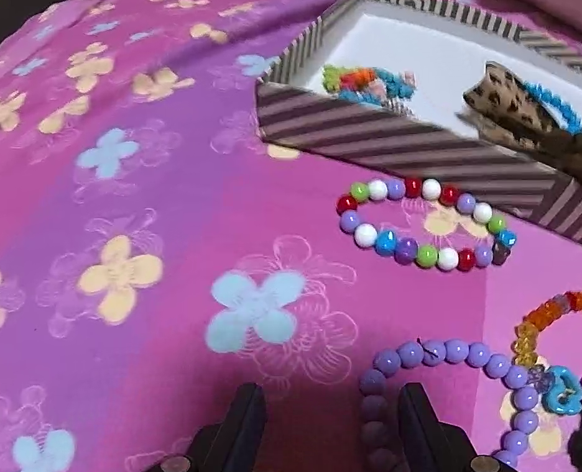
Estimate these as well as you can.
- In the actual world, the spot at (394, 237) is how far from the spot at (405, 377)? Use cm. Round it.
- The distance is about 6 centimeters.
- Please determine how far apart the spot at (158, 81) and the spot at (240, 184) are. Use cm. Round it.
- Somewhere around 13 centimeters.
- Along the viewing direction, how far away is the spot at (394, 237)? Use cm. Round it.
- I'd say 16 centimeters.
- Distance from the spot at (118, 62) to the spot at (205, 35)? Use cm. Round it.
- Close to 7 centimeters.
